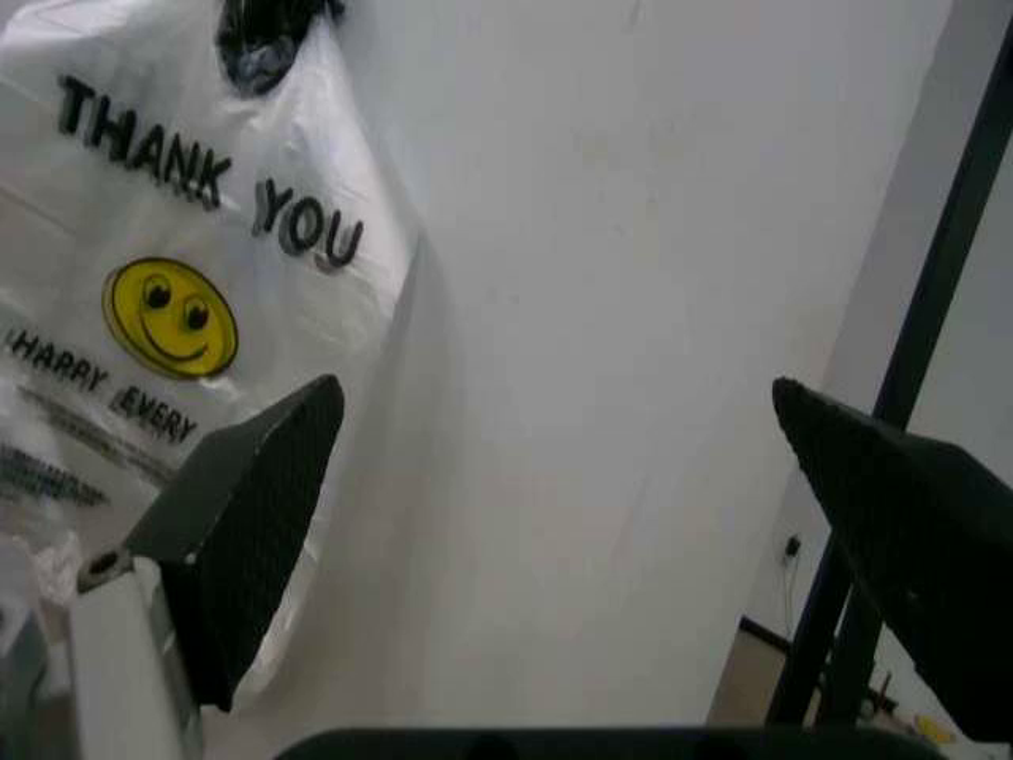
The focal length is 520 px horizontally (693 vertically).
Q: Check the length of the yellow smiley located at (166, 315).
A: It's 105 mm long.
